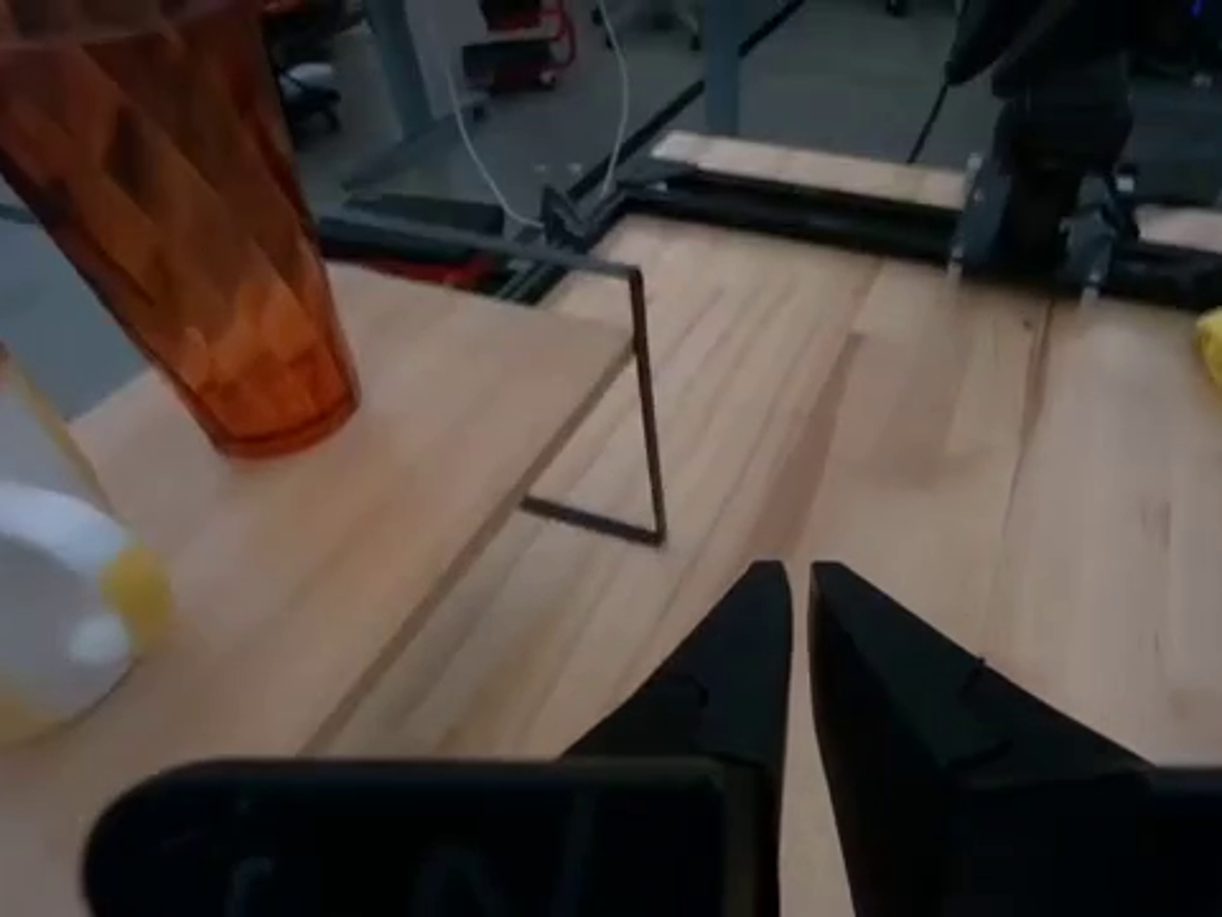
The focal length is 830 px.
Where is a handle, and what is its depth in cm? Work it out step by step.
Pixel: (34, 518)
Endpoints: (12, 483), (144, 648)
Apparent span = √((144 - 12)² + (648 - 483)²) = 211 px
True span ≈ 4.9 cm
Distance = focal length × true span / apparent span = 830 × 4.9 / 211 = 19.3 cm
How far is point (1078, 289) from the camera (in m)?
0.675
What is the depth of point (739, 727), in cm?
6.4
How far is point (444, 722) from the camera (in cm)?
40.3
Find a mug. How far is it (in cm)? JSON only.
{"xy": [42, 584], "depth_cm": 20.5}
